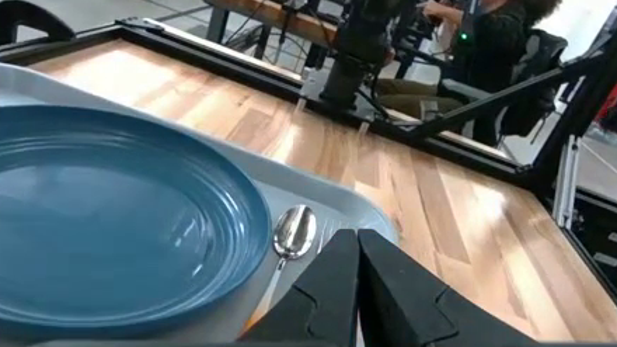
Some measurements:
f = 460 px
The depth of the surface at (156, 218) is 35 cm.
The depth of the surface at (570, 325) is 43 cm.
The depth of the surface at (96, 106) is 47 cm.
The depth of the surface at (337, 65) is 71 cm.
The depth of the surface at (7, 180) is 33 cm.
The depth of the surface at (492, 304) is 42 cm.
